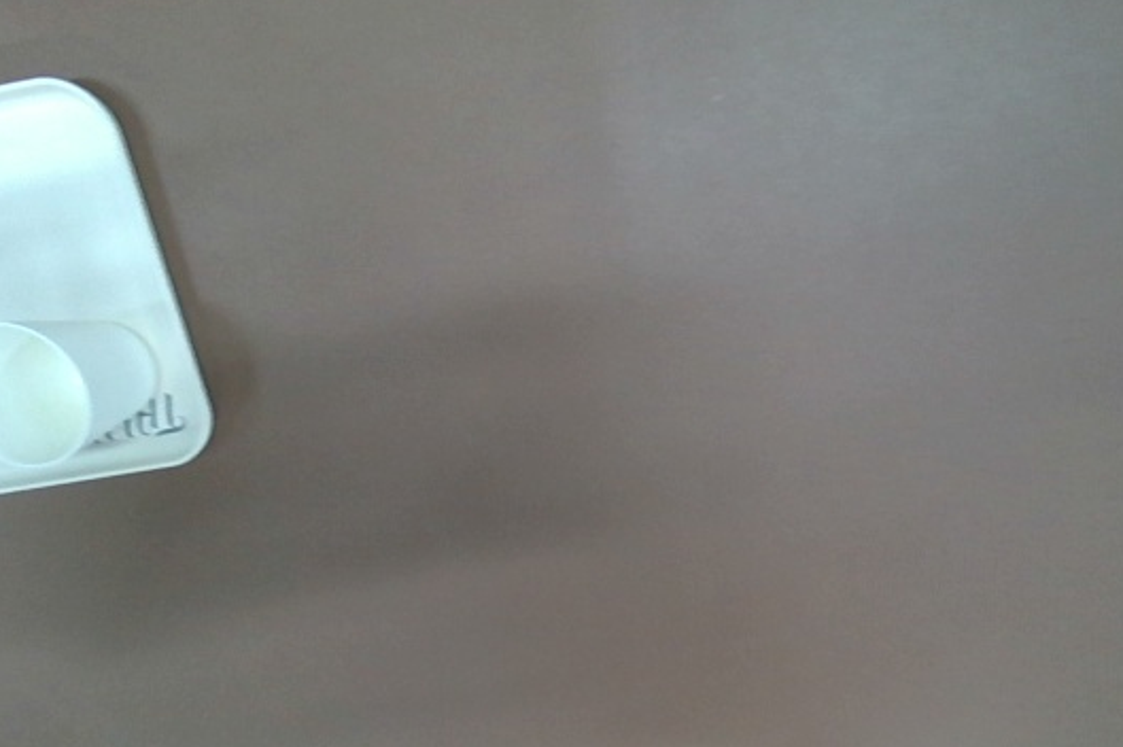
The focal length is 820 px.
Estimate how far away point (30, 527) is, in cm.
53.0
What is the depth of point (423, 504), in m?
0.515
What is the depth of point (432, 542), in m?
0.523
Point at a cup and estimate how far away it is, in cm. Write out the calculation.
Location: (37, 389)
Edges: (49, 324), (52, 464)
Apparent size = sqrt((52 - 49)^2 + (464 - 324)^2) = 140 px
True size ≈ 7.4 cm
Depth = focal length * true size / apparent size = 820 * 7.4 / 140 = 43.3 cm
